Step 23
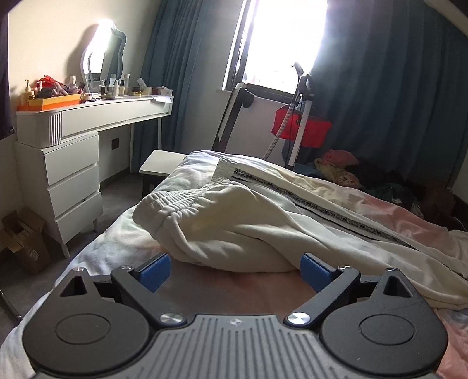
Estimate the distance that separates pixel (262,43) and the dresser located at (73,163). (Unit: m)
roughly 1.64 metres
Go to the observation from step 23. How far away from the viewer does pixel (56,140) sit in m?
roughly 0.69 metres
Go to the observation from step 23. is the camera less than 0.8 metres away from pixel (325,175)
no
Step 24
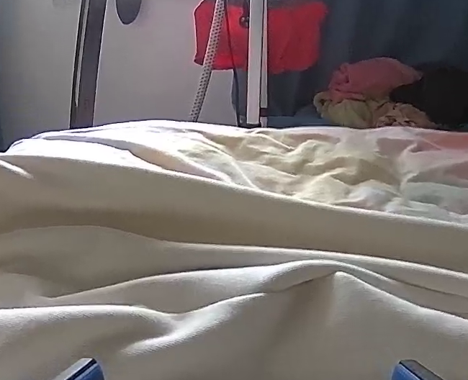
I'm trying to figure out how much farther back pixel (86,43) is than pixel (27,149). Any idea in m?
roughly 0.39 metres
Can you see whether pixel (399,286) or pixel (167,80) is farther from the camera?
pixel (167,80)
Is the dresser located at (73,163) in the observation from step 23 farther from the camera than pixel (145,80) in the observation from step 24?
no
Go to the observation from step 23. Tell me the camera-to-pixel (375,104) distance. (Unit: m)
roughly 1.28 metres
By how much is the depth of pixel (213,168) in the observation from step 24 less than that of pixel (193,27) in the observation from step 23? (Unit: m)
0.61 metres
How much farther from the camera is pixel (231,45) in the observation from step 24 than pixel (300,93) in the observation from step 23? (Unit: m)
0.35 metres
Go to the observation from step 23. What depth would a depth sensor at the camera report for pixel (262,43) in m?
roughly 1.43 metres
